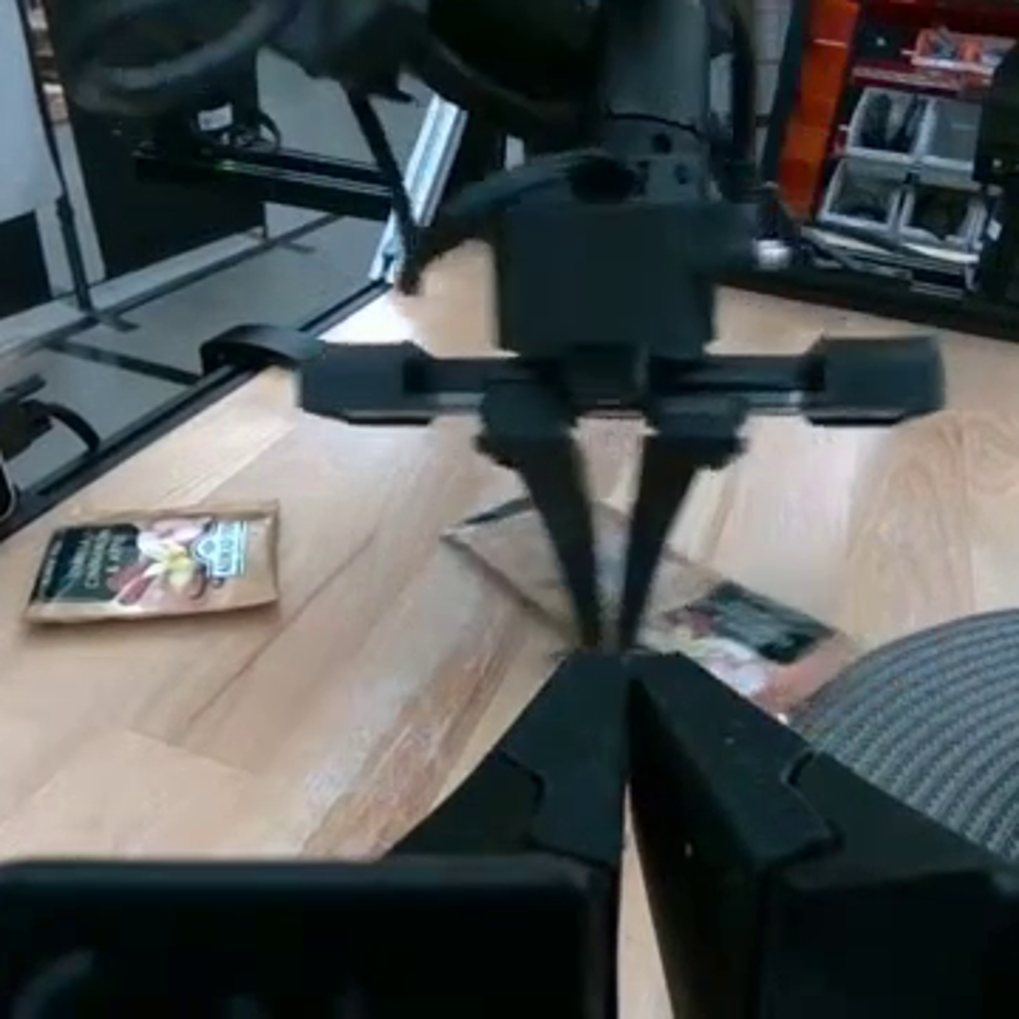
Longest side of the packet at column 174, row 561 — how long? Measure in cm. Tell me briefly.
Answer:
Looks like 7.5 cm.
what depth is the packet at column 174, row 561 at
Measure in cm. Tell me briefly.
Answer:
Its depth is about 30.5 cm.
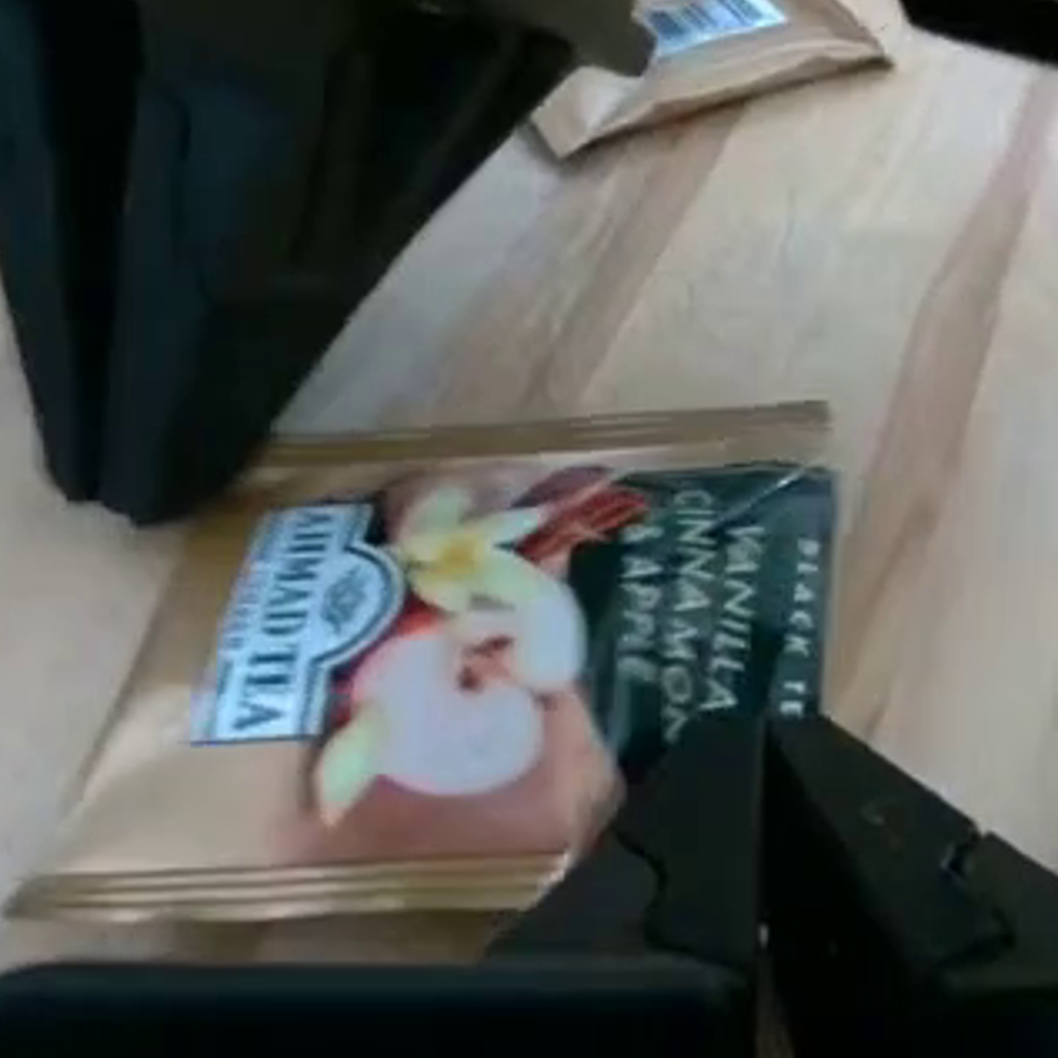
what depth is the packet at column 468, row 599 at
Measure in cm. Tell me briefly.
Answer:
Its depth is about 11.6 cm.
